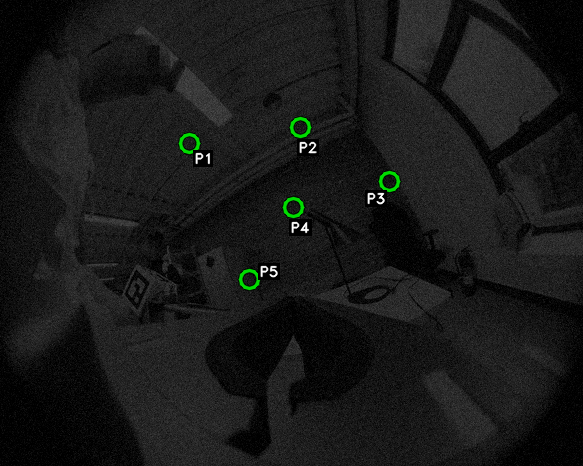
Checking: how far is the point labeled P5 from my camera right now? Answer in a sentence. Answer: The scene depth at the point labeled P5 is 7 ft.
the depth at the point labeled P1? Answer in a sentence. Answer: From the lens, the point labeled P1 is about 5 ft away.
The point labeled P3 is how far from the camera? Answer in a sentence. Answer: The z-distance from the camera to the point labeled P3 is 6 ft.
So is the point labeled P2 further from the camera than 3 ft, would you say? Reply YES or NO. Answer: YES
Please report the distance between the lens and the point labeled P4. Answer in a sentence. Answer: The camera is separated from the point labeled P4 by 7 ft.
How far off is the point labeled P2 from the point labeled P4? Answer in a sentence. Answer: Measured point to point, the point labeled P4 and the point labeled P2 are 5 ft apart.
